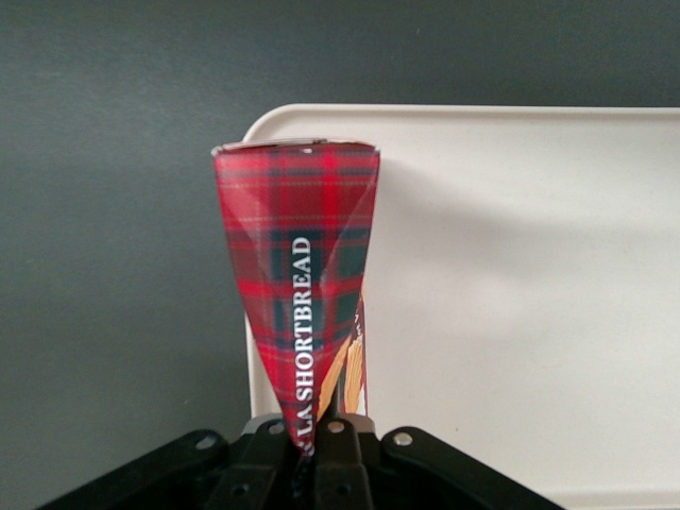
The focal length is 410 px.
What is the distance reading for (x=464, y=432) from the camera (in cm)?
27.4

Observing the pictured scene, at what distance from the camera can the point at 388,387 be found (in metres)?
0.26

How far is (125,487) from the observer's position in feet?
0.30

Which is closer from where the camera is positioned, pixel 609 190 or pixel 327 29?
pixel 327 29

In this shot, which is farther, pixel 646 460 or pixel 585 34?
pixel 646 460

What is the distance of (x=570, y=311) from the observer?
0.26 m

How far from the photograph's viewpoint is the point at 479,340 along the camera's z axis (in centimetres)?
25.9

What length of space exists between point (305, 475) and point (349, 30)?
0.694 feet

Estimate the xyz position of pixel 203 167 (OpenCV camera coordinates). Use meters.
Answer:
(-0.079, -0.053, 0.232)

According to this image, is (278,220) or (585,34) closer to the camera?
(278,220)

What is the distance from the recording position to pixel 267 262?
99 mm

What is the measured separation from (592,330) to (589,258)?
4.8cm

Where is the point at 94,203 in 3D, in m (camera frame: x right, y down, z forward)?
(-0.142, -0.033, 0.234)

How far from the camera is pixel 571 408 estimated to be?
0.27 meters

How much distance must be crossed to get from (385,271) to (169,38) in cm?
17.3

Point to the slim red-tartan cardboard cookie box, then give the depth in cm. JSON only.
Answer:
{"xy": [304, 287], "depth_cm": 10.0}

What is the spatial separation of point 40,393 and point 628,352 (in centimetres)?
37.8

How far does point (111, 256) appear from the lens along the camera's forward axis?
0.24 meters
